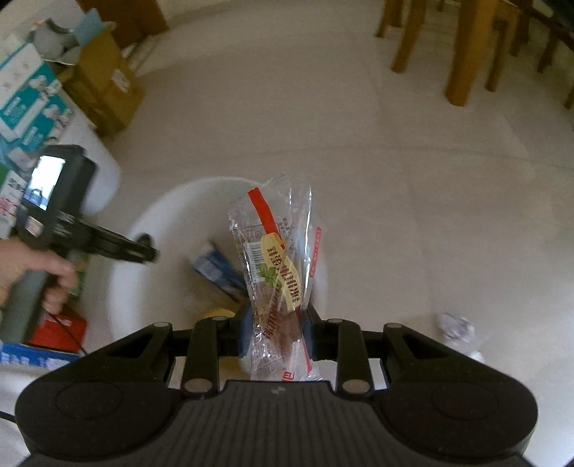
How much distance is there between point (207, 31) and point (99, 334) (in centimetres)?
150.7

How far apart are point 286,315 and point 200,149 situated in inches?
26.11

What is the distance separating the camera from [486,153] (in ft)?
1.81

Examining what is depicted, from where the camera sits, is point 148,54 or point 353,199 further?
point 148,54

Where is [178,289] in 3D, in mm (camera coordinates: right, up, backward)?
(-158, -67, -386)

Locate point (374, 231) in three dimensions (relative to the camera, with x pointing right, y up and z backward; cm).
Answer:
(19.0, 3.0, -51.3)

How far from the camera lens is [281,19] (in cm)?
100.1

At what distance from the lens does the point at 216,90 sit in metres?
0.78

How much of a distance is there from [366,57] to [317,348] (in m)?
1.05

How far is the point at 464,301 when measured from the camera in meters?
0.42

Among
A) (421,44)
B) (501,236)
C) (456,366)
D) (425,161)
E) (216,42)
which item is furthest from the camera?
(216,42)

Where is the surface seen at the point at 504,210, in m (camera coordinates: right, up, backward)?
(0.561, 0.089, -0.480)

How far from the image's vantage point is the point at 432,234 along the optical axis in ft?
1.61

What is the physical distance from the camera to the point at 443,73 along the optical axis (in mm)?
707

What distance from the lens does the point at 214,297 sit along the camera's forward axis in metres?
0.43

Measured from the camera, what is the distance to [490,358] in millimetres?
365

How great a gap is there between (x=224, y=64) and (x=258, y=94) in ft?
1.03

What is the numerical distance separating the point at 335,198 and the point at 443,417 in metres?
0.54

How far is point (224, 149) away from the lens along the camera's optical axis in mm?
655

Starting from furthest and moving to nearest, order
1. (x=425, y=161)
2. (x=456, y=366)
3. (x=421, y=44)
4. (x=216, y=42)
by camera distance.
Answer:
(x=216, y=42) > (x=421, y=44) > (x=425, y=161) > (x=456, y=366)

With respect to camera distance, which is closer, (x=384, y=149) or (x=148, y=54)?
(x=384, y=149)

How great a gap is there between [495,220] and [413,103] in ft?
1.39

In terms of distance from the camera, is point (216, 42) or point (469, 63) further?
point (216, 42)
